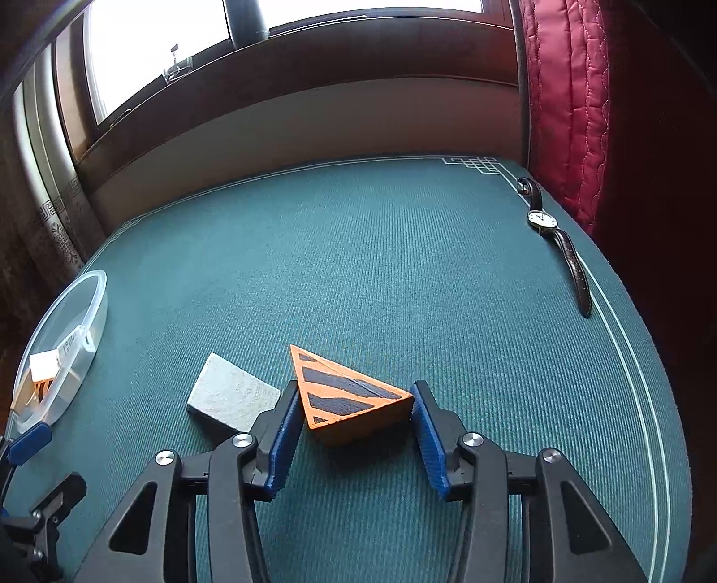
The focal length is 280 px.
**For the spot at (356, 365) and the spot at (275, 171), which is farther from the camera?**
the spot at (275, 171)

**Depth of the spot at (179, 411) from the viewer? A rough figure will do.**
approximately 13 centimeters

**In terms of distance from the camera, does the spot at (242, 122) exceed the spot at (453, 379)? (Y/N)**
Y

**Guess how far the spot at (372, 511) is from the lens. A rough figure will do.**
approximately 9 centimeters

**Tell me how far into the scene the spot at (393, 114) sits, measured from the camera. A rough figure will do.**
approximately 34 centimeters

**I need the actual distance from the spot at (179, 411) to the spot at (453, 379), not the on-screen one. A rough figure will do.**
approximately 16 centimeters

